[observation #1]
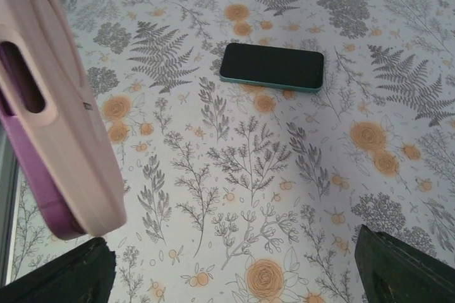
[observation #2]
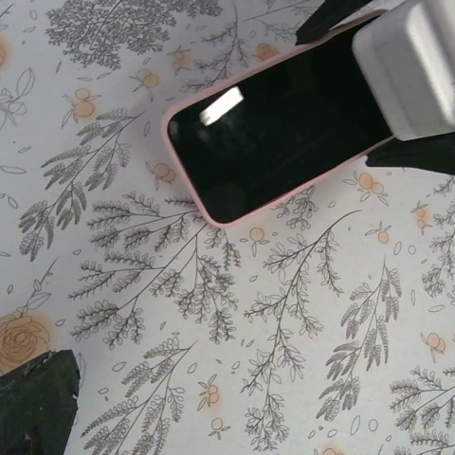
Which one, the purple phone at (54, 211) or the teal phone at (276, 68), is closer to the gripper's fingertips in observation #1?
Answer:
purple phone
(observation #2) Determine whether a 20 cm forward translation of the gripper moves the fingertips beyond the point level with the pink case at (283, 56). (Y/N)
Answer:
Y
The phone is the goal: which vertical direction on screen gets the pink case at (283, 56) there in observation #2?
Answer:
down
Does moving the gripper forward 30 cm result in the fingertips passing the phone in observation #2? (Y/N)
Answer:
Y
